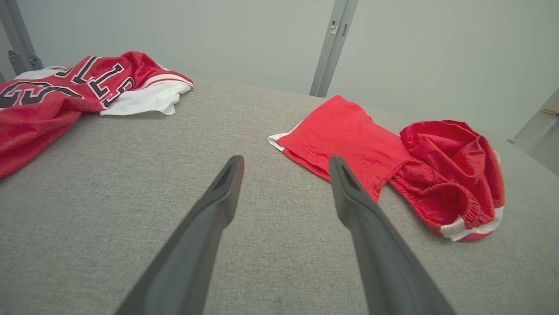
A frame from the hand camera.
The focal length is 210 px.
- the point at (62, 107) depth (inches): 8.5
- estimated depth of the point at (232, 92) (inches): 15.2
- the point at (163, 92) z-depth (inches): 12.0
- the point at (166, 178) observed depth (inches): 8.3
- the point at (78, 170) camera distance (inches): 7.8
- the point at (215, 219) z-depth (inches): 3.0
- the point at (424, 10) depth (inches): 22.6
